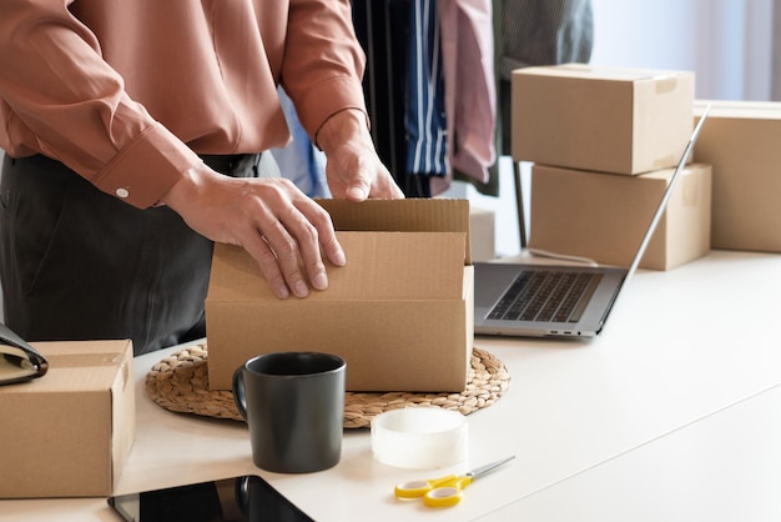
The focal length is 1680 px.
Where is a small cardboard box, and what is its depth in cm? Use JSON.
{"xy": [361, 301], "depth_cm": 150.1}
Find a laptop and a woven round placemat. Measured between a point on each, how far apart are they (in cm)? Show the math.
Laptop: at (559, 286), depth ≈ 195.6 cm
Woven round placemat: at (358, 406), depth ≈ 147.7 cm
Offset across the image ≈ 24.5 cm
Depth offset = 195.6 − 147.7 = 47.9 cm
Straight-line distance = √(offset across the image² + depth offset²) = √(24.5² + 47.9²) = 53.8 cm
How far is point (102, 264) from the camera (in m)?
1.807
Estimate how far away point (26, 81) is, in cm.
162.8
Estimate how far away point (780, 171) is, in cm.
220.3
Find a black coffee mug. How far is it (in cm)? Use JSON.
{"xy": [292, 410], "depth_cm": 133.4}
